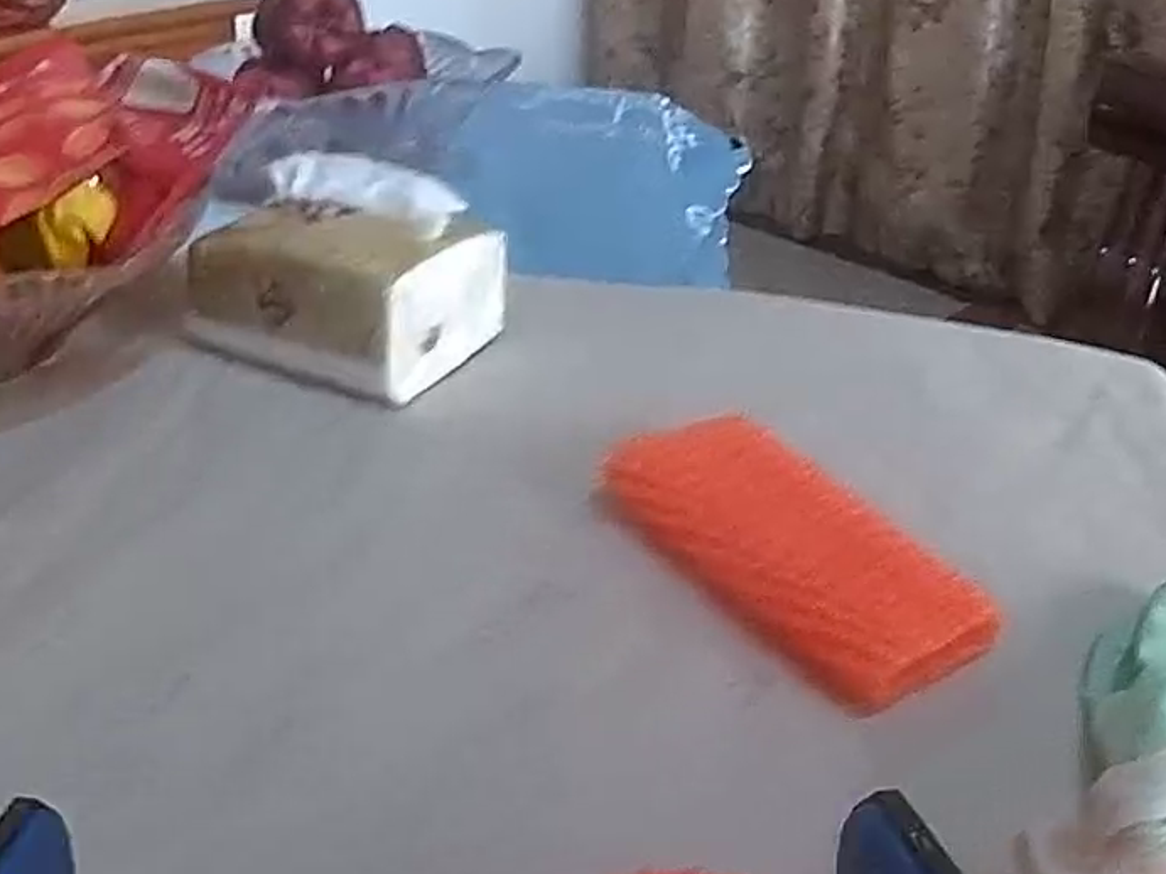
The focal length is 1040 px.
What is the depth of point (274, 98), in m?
0.624
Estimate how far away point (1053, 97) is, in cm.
160.7
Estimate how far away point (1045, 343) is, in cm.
48.1
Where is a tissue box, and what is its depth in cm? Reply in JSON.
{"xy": [355, 299], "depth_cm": 39.9}
